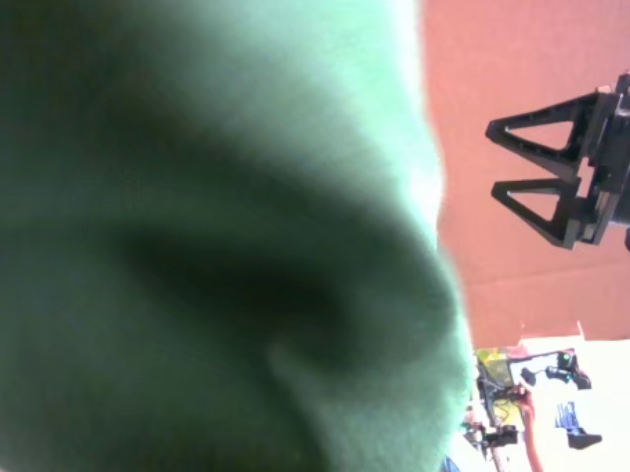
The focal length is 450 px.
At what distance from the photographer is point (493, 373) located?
2.190 metres

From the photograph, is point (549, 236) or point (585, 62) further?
point (585, 62)

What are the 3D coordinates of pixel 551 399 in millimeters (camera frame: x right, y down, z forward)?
(938, 649, 1737)

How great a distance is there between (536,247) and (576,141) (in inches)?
19.25

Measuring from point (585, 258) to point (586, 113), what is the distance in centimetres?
50.5

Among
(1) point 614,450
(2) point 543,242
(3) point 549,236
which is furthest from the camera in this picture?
(1) point 614,450

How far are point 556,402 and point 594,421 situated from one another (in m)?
0.147

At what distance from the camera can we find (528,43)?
66.1 cm

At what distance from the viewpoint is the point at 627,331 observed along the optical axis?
2.456 feet

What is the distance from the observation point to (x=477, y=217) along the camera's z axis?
30.16 inches

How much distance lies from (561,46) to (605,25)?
0.060m

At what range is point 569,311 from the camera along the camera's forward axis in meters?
0.769

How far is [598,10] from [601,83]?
0.100 meters

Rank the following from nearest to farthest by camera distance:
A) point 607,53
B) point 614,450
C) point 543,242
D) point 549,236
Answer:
point 549,236, point 607,53, point 543,242, point 614,450

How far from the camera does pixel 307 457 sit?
6.1cm

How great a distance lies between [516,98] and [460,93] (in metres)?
0.084

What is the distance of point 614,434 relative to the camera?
1.655 metres

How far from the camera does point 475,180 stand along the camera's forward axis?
0.747 meters

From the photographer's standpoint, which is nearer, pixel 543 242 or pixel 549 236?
pixel 549 236

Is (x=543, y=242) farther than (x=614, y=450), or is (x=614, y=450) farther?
(x=614, y=450)

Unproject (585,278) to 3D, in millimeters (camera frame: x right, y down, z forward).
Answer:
(456, 71, 741)

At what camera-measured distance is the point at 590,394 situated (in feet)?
5.480

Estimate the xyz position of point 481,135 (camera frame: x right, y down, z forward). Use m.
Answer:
(0.270, -0.162, 0.721)
